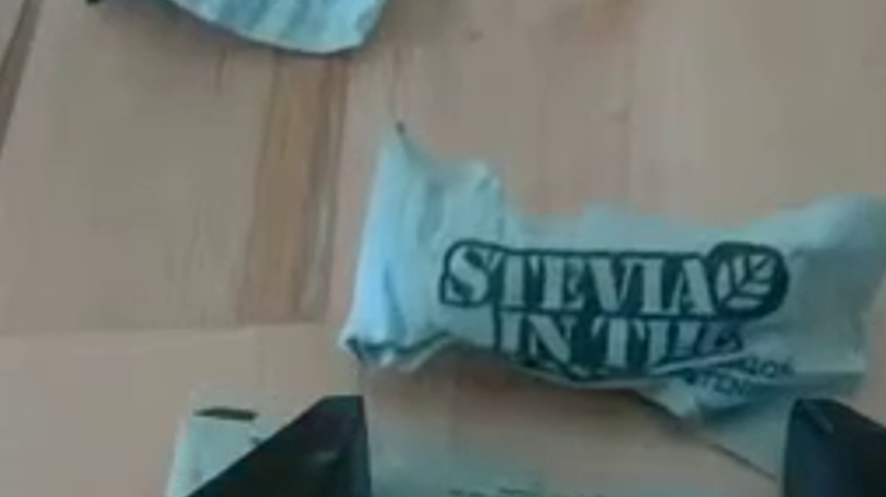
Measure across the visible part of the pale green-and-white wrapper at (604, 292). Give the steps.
Real size ≈ 5.1 cm
Edges: (363, 247), (866, 342)
Size in pixels = √((866 − 363)² + (342 − 247)²) = 512 px
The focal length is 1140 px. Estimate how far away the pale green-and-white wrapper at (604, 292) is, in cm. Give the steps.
Distance = focal length × real size / size in pixels = 1140 × 5.1 / 512 = 11.4 cm
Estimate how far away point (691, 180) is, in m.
0.129
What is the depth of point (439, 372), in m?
0.119
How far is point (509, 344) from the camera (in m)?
0.112
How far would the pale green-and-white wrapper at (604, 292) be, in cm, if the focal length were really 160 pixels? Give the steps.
Distance = focal length × real size / size in pixels = 160 × 5.1 / 512 = 1.6 cm
